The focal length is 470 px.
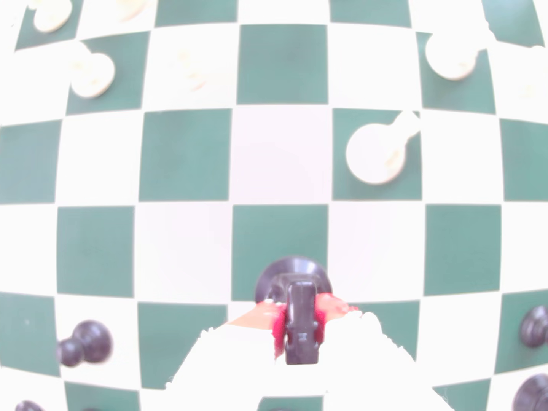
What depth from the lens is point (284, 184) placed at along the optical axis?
176mm

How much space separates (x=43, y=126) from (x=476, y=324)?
0.661ft

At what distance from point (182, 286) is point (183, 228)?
0.022 m

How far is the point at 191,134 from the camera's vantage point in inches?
7.02

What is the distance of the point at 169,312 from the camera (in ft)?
0.567

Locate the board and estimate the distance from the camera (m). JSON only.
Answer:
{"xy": [281, 63], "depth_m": 0.180}

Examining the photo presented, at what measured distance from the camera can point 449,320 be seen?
0.563 ft

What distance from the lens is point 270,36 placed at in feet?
0.593

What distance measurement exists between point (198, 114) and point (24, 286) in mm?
105

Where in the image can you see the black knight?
(299,316)

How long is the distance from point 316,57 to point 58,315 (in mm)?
150

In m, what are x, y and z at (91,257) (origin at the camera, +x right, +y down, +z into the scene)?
(-0.073, 0.021, 0.175)

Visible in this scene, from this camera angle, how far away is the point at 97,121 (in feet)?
0.587

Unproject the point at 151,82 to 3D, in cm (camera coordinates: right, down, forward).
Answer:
(-5.0, -5.0, 18.0)

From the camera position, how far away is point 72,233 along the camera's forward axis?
0.176 metres

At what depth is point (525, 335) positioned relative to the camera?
167 millimetres
